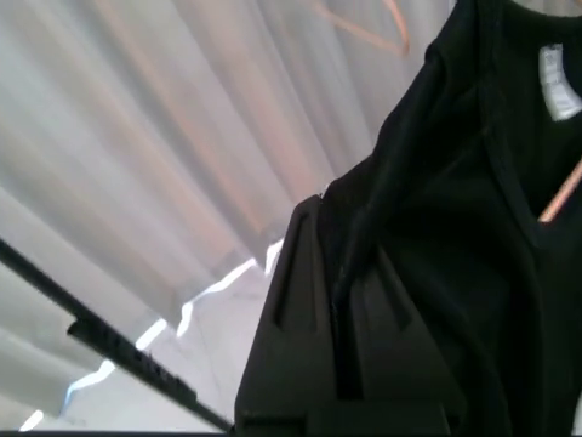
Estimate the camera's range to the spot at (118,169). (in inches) The depth is 43.8 inches.
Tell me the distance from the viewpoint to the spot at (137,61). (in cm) Depth: 98.1 centimeters.
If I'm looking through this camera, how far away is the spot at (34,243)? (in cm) 110.7 centimeters.
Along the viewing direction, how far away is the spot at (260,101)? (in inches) Its depth is about 47.7 inches.
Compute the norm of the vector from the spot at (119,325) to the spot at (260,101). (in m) It's about 0.938 meters.
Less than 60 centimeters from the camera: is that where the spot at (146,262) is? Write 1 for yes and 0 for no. 0
